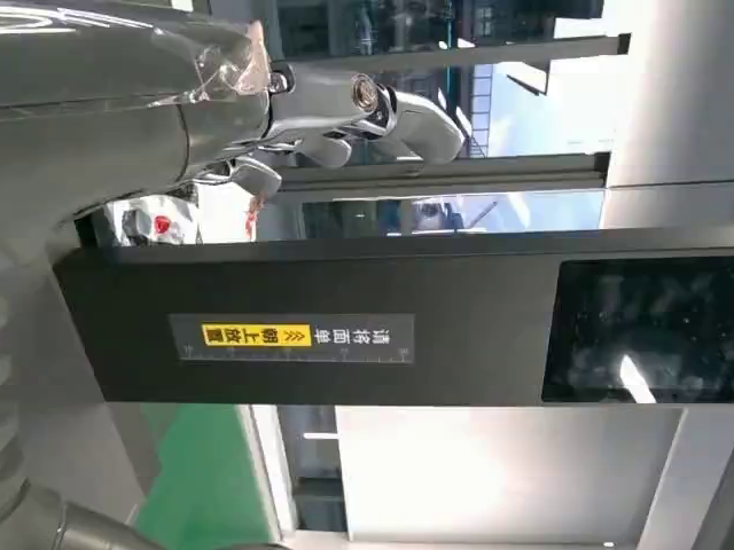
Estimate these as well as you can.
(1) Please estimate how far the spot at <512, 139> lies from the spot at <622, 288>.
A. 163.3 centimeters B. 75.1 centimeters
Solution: A. 163.3 centimeters
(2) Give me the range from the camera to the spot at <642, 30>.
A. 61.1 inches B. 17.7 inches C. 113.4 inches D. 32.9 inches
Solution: A. 61.1 inches
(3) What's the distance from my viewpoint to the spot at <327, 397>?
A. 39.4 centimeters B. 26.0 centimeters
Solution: A. 39.4 centimeters
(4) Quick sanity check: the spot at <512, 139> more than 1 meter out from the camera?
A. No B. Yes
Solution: B. Yes
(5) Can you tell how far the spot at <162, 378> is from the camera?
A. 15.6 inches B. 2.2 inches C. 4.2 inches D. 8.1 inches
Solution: A. 15.6 inches
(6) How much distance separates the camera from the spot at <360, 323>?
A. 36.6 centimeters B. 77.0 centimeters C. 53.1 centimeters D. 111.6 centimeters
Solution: A. 36.6 centimeters
